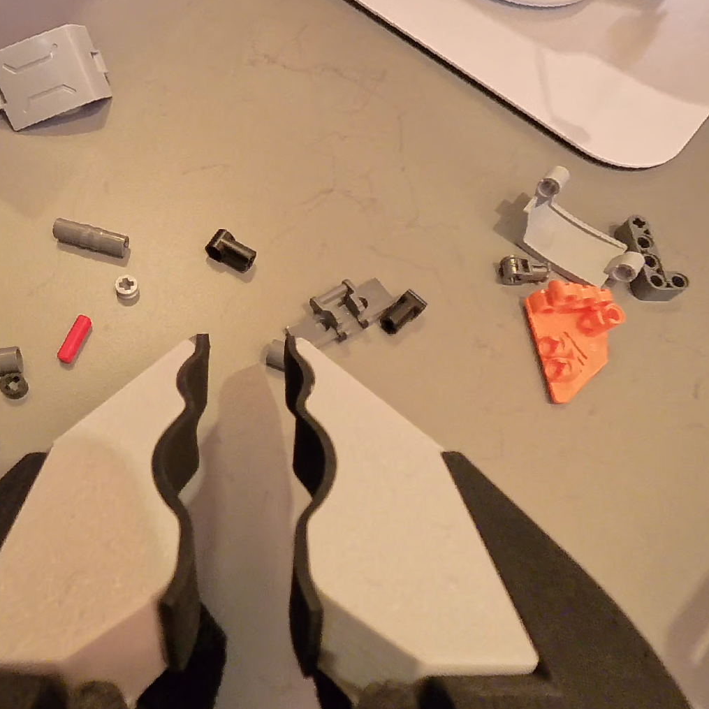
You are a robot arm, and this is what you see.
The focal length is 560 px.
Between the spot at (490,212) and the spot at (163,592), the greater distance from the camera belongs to the spot at (490,212).
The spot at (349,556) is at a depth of 0.075 m.
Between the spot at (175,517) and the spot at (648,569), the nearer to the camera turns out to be the spot at (175,517).
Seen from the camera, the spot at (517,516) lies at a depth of 0.087 m.
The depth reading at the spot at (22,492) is 0.075 m.
